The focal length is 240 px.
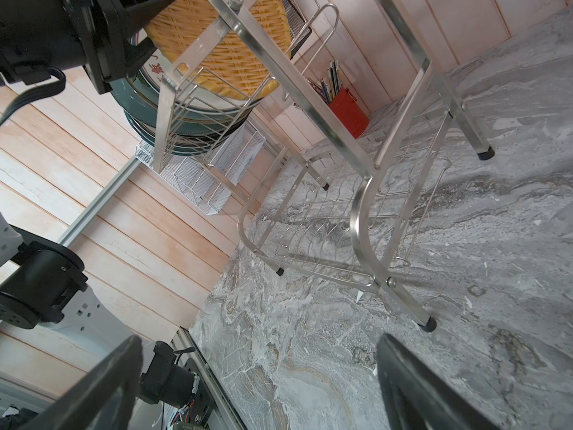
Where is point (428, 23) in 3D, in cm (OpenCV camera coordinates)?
(28.2, -36.1, 51.6)

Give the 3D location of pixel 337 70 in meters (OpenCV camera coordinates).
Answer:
(0.120, -0.327, 0.594)

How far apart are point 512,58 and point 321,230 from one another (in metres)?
0.403

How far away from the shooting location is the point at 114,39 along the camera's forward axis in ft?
0.536

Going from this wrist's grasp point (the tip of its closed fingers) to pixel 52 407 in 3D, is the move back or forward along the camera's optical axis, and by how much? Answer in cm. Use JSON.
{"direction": "back", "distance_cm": 4.5}

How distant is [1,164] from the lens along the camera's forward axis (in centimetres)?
55.6

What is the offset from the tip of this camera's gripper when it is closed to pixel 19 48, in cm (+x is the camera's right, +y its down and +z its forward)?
(-16.4, -15.2, 4.2)

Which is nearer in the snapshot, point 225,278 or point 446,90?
point 446,90

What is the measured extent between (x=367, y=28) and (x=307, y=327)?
2.001ft

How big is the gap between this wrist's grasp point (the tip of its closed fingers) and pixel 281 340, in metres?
0.357

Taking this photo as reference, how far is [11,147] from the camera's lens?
569 mm

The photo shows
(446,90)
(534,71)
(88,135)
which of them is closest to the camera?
(446,90)

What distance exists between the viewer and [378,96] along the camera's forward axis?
0.670 meters

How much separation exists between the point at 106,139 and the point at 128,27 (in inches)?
27.84

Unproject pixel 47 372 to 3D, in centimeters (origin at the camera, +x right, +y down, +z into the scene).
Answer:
(-64.6, 40.0, 58.2)

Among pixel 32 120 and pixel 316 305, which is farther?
pixel 32 120

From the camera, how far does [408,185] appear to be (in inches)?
16.78

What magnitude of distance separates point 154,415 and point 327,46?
951 millimetres

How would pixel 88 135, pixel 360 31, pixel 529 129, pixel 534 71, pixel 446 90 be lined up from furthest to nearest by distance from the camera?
pixel 88 135
pixel 360 31
pixel 534 71
pixel 529 129
pixel 446 90

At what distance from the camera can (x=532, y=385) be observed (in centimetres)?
20.8

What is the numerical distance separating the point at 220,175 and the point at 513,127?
0.439 metres

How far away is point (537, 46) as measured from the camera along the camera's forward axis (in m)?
0.407

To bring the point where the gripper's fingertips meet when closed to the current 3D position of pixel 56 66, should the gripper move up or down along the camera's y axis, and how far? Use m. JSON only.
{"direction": "up", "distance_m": 0.153}

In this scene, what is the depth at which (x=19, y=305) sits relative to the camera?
253 millimetres

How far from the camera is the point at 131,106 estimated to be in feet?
0.867

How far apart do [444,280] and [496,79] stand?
0.339 m

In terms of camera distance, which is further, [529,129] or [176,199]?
[176,199]
